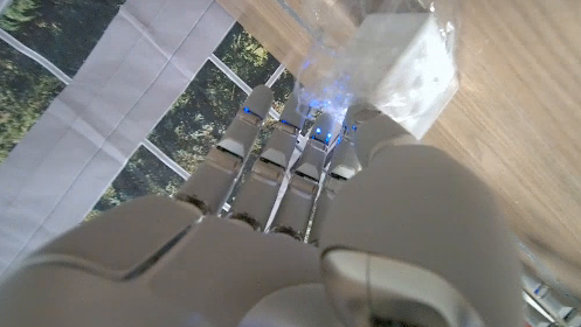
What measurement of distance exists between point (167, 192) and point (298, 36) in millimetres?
390

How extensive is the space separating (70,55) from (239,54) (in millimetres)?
293

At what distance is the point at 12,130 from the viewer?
532 mm

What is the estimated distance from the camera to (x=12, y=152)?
1.754 ft

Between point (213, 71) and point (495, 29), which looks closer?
point (495, 29)

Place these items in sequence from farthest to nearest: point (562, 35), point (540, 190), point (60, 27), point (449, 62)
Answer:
point (60, 27) > point (540, 190) > point (449, 62) > point (562, 35)

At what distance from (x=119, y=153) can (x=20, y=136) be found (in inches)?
6.38

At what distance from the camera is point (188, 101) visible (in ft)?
1.76

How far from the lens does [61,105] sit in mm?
532

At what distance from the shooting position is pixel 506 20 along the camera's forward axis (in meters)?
0.10

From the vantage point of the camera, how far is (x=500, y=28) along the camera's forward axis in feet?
0.34

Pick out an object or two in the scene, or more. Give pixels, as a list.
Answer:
- small white box (403,56)

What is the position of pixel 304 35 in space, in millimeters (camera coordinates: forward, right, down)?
(302, 18, -135)

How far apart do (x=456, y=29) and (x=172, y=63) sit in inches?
20.52

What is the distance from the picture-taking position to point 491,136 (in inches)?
6.79

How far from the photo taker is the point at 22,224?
54.8 centimetres

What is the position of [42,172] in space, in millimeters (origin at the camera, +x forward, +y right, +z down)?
(539, -451, 16)

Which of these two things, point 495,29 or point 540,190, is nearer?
point 495,29
